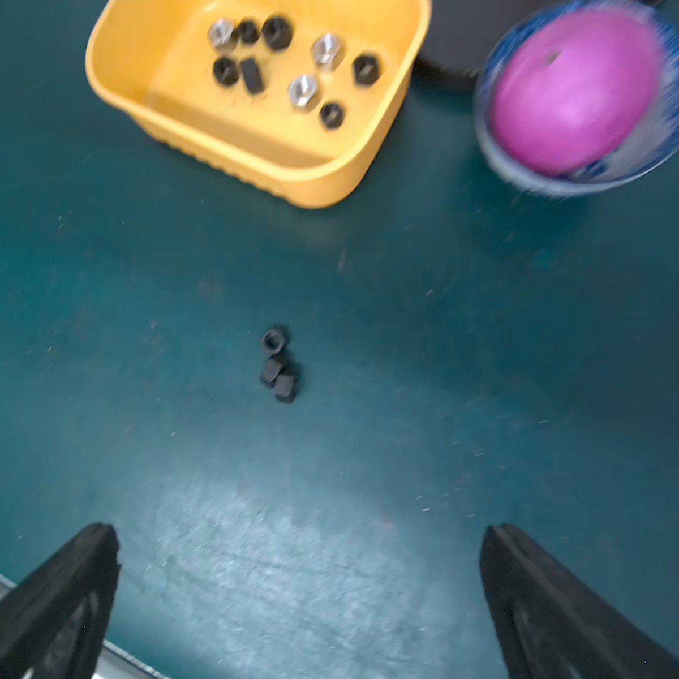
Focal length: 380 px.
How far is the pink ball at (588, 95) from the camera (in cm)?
20.9
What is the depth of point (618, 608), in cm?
22.3
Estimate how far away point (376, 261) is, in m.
0.294
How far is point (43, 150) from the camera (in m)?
0.382
